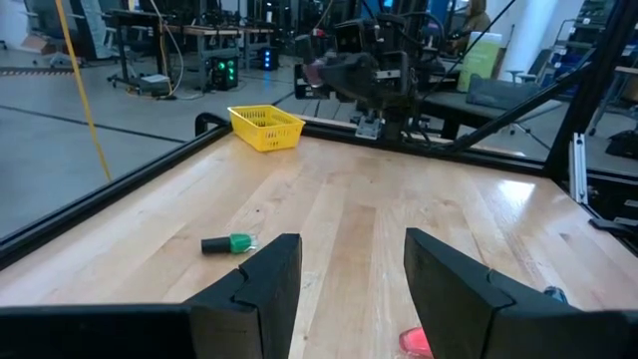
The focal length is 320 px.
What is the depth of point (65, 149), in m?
2.496
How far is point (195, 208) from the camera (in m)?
0.441
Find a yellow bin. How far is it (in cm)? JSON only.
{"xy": [266, 128], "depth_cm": 62.4}
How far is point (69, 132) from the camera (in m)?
2.783
